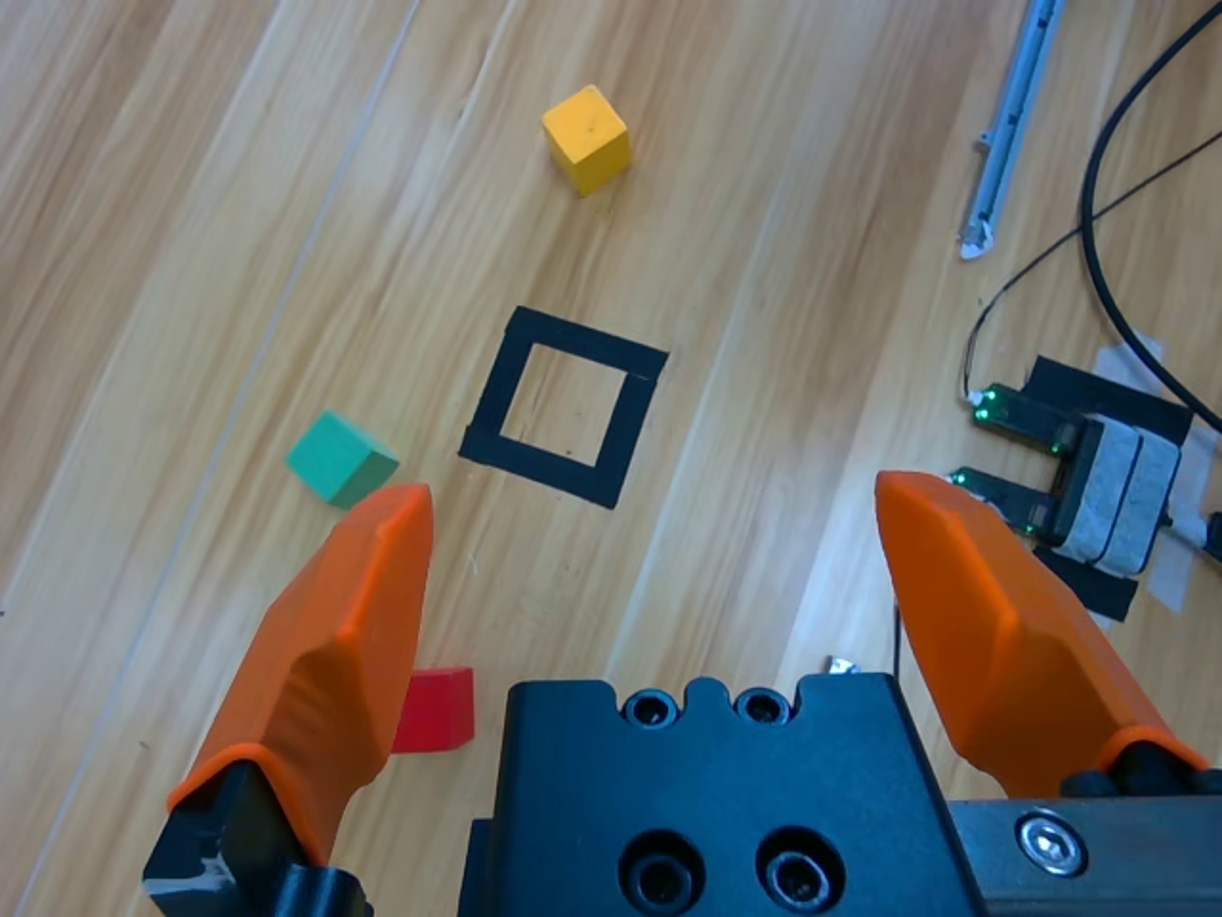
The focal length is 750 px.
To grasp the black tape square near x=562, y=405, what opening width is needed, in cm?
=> 10 cm
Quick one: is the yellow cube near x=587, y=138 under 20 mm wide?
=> no
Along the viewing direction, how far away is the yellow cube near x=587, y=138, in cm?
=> 45 cm
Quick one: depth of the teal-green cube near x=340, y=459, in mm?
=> 430 mm
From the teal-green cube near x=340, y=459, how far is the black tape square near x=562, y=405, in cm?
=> 13 cm
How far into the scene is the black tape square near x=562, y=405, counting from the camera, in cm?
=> 46 cm
